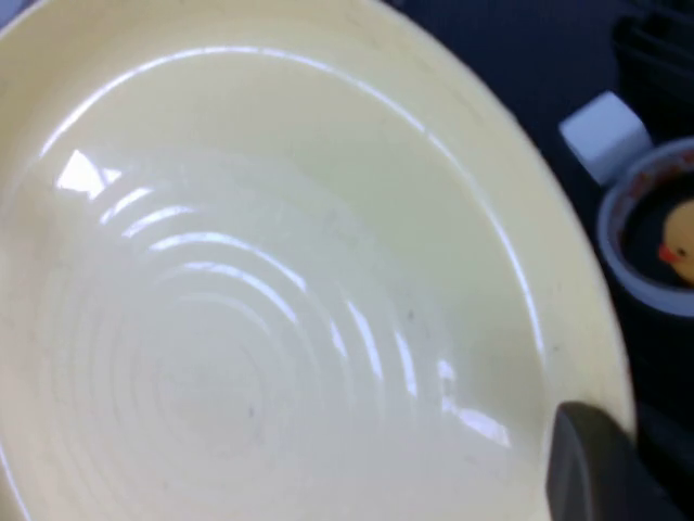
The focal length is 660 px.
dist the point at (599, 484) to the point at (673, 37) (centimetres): 37
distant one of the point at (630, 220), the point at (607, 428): point at (630, 220)
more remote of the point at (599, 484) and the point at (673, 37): point at (673, 37)
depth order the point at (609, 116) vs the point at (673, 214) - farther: point at (609, 116)
